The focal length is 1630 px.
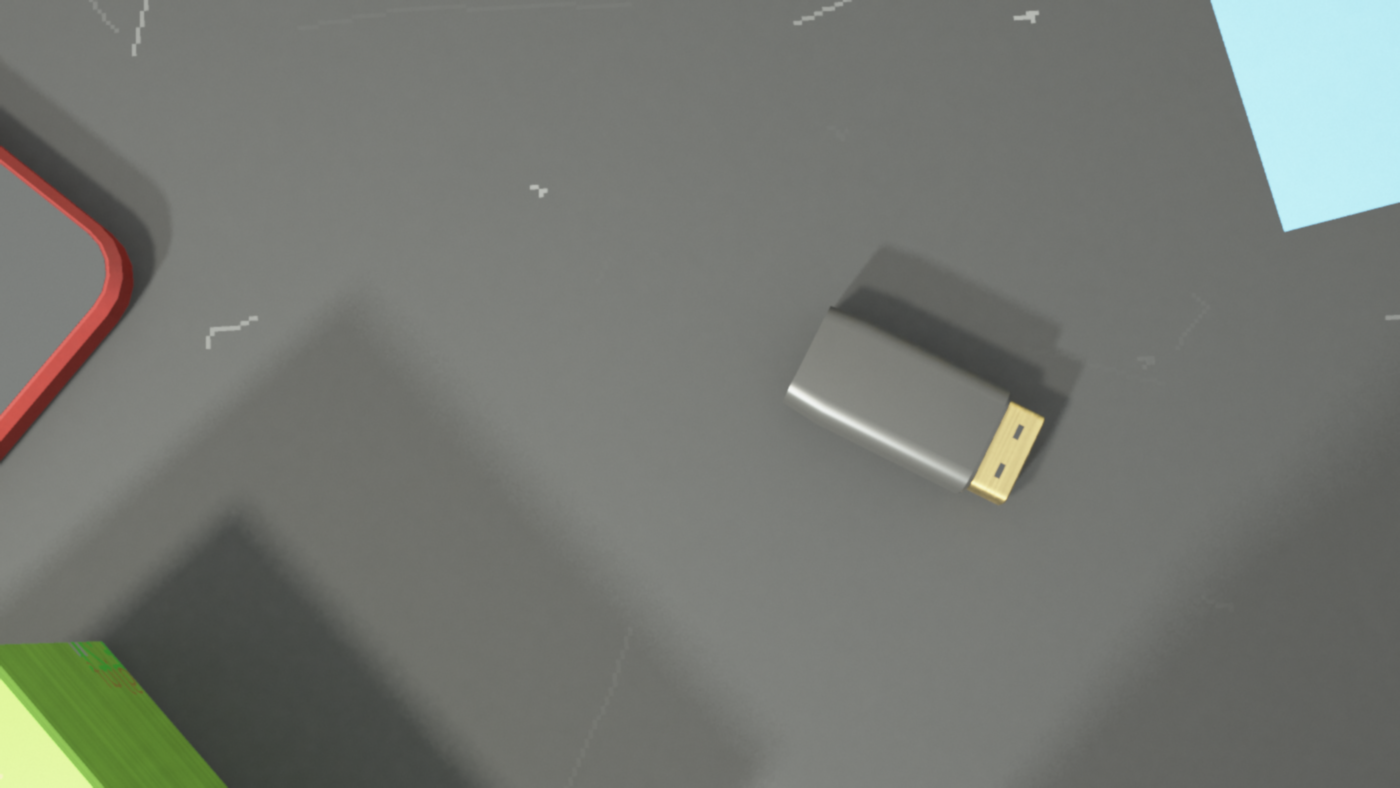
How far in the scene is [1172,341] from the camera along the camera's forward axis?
258 millimetres

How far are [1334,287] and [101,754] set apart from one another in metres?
0.196

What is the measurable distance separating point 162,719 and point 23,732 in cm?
4.0

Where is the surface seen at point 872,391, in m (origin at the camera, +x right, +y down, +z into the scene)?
(0.026, 0.000, 0.246)

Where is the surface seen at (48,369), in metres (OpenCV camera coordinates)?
(-0.100, -0.004, 0.250)

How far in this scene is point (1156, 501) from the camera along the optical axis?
0.255 meters

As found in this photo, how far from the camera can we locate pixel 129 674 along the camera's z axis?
0.819 feet

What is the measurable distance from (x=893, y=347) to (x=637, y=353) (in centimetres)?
4.1

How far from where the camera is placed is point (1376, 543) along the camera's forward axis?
254 mm

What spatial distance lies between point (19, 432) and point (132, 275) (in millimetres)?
30

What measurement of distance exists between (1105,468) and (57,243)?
0.167 m

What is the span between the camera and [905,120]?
0.864ft

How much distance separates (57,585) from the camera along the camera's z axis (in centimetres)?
25.3

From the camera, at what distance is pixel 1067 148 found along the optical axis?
0.263m

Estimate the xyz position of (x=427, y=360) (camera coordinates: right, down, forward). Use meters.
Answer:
(-0.043, -0.005, 0.258)

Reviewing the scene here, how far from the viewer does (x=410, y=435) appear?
256 mm

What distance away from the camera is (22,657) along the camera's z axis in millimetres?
217

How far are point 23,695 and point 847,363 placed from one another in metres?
0.123
